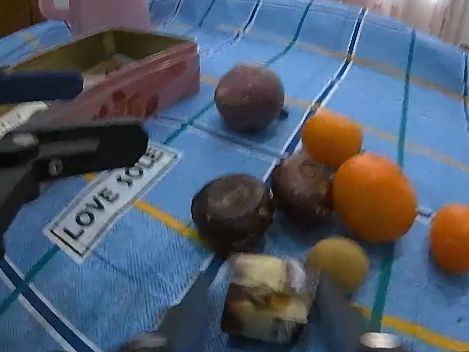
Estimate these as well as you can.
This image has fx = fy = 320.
Tell me which way the small orange at (374, 198) should move sideways to be centred in the frame. left
To reach where the yellow fruit at (337, 256) sits, must the large purple fruit at (249, 95) move closer to the camera or farther from the camera? closer
quick one: in the image, would the small orange at (374, 198) go down or up to get to the large purple fruit at (249, 95)? up
camera fixed. does the yellow fruit at (337, 256) move left or right to get centred horizontally? left
Across the image, toward the small orange at (374, 198), which way does the large purple fruit at (249, 95) need to go? Left or right? right
Does the large purple fruit at (249, 95) have a width larger than 0.02 meters? Answer yes or no. yes
To head to the large purple fruit at (249, 95), should the yellow fruit at (337, 256) move down or up in the image? up
